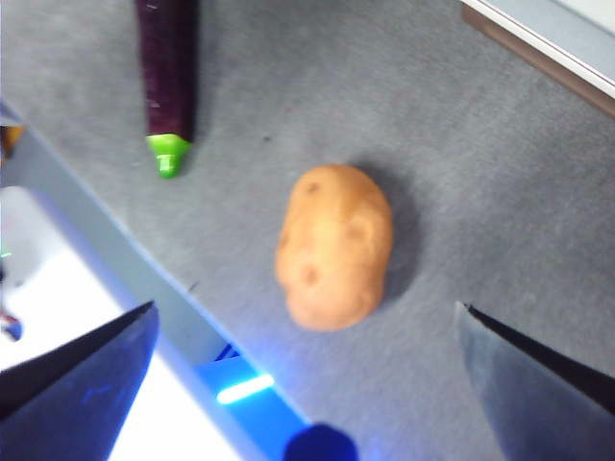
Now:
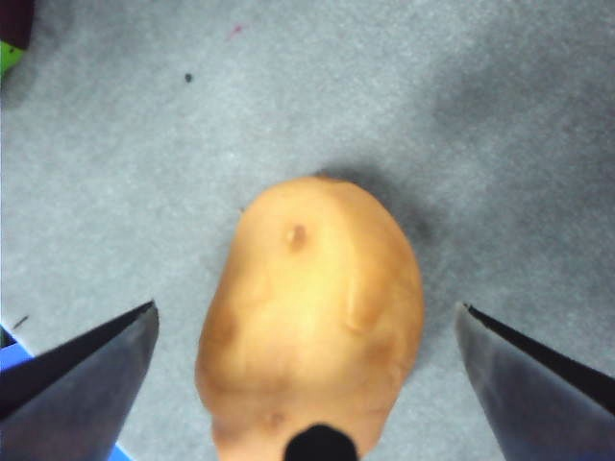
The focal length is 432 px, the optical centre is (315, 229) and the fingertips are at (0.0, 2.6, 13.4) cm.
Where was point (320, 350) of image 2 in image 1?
[324, 233]
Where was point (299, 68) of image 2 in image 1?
[320, 120]
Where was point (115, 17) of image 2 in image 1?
[231, 119]
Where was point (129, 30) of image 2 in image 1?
[237, 123]
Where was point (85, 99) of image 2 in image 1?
[220, 161]
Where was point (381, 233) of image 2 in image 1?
[354, 180]
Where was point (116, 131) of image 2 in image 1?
[235, 173]
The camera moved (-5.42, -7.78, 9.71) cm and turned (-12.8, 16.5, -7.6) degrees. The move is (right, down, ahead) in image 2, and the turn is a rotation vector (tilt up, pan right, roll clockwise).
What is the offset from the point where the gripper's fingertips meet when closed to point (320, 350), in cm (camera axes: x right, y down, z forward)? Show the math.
Same point in image 1: (324, 233)
Lens distortion: small
With the camera's turn undone = (324, 233) rotated by (12.8, -16.5, 7.6) degrees = (201, 126)
Parallax in y = 126 − 350 = -224 px
Pixels from centre = 126 − 229 = -103 px
Depth = (focal length × move down − pixels from centre × move ahead) / parallax = (432 × (-7.78) − (-103) × 9.71) / (-224) = (-3360.96 − (-1000.13)) / (-224) = -2360.83 / (-224) = 10.5 cm
Right of the camera = (x − centre x) × depth / focal length = (320 − 315) × 10.5 / 432 = 0.1 cm
Down from the camera = (y − centre y) × depth / focal length = (350 − 229) × 10.5 / 432 = 2.9 cm
From the fingertips = (right, down, depth) − fingertips = (0.1, 2.9, 10.5) − (0.0, 2.6, 13.4) = (0.1, 0.3, -2.9) cm
Would the fingertips close on that exact spot? maybe
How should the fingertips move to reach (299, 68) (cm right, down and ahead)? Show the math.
Same point in image 1: (320, 120)
Lens distortion: small
With the camera's turn undone = (320, 120) rotated by (12.8, -16.5, 7.6) degrees = (211, -4)
Parallax in x = 211 − 299 = -88 px
Pixels from centre = 211 − 315 = -104 px
Depth = (focal length × move right − pixels from centre × move ahead) / parallax = (432 × (-5.42) − (-104) × 9.71) / (-88) = (-2341.44 − (-1009.84)) / (-88) = -1331.6 / (-88) = 15.1 cm
Right of the camera = (x − centre x) × depth / focal length = (299 − 315) × 15.1 / 432 = -0.6 cm
Down from the camera = (y − centre y) × depth / focal length = (68 − 229) × 15.1 / 432 = -5.6 cm
From the fingertips = (right, down, depth) − fingertips = (-0.6, -5.6, 15.1) − (0.0, 2.6, 13.4) = (-0.6, -8.2, 1.7) cm
Would the fingertips close on that exact spot? no
